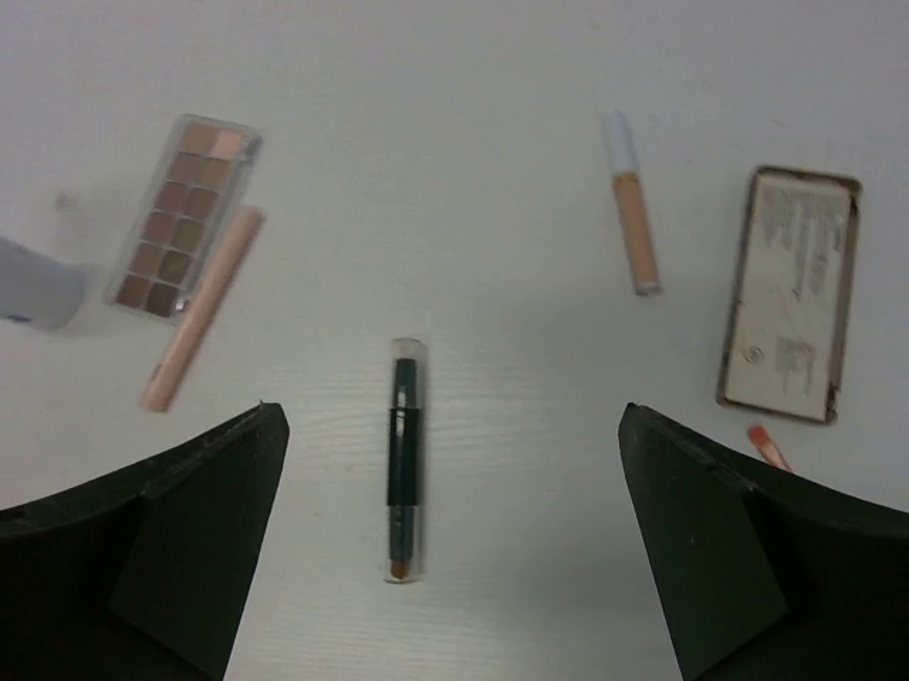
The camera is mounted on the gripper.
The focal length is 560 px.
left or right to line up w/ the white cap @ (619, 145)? Right
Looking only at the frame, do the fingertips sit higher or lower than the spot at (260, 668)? Higher
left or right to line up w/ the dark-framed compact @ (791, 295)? Right
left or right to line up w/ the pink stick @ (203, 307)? Left
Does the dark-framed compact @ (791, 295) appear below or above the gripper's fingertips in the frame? Above
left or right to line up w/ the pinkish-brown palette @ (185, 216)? Left
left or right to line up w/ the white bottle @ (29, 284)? Left
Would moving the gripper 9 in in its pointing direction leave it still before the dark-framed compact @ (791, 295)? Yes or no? No
